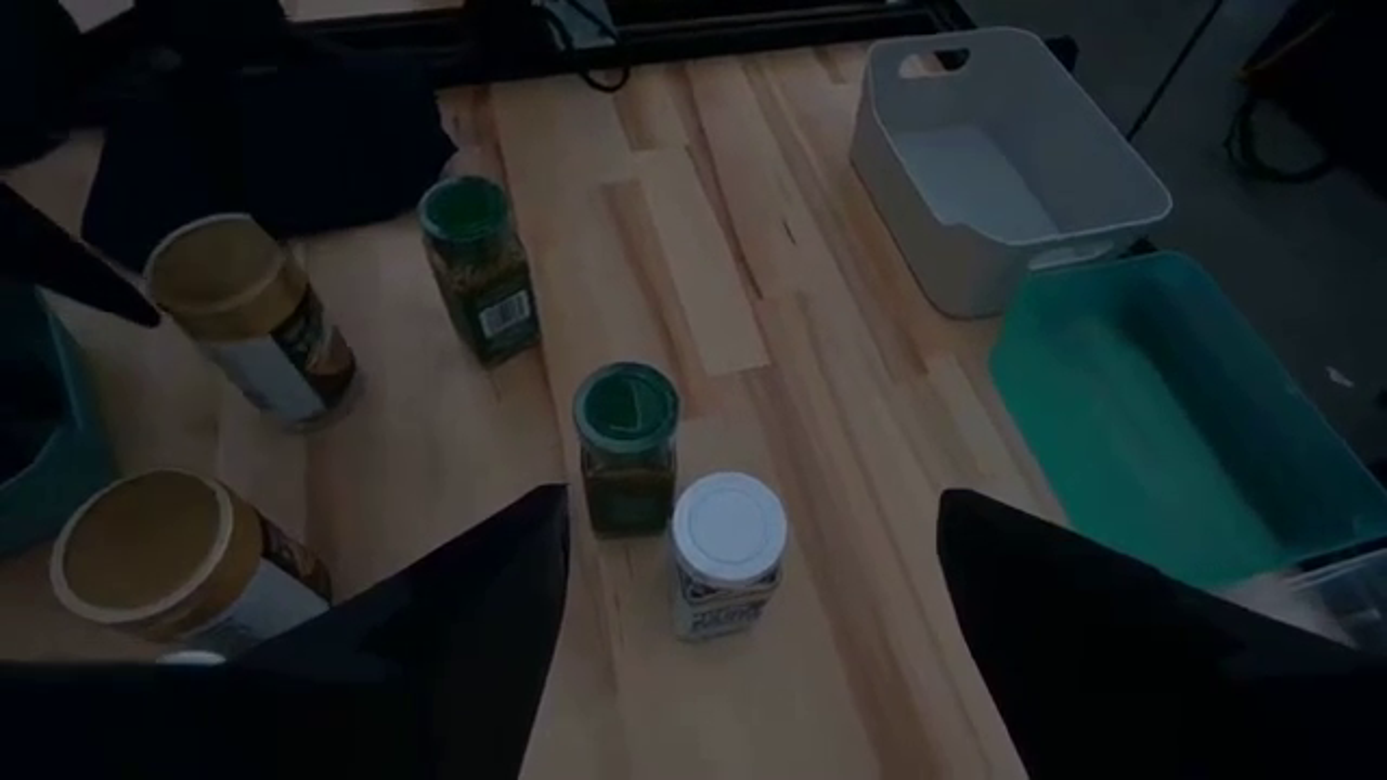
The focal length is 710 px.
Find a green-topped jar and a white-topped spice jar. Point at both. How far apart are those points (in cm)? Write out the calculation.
Green-topped jar: at (629, 399), depth: about 29.9 cm
White-topped spice jar: at (729, 529), depth: about 27.3 cm
Offset across the image: about 6.4 cm
Depth offset = 29.9 - 27.3 = 2.6 cm
Distance = sqrt(offset across the image^2 + depth offset^2) = sqrt(6.4^2 + 2.6^2) = 6.9 cm
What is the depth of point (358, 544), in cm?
36.5
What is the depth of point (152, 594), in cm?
24.2
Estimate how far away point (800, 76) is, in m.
0.599
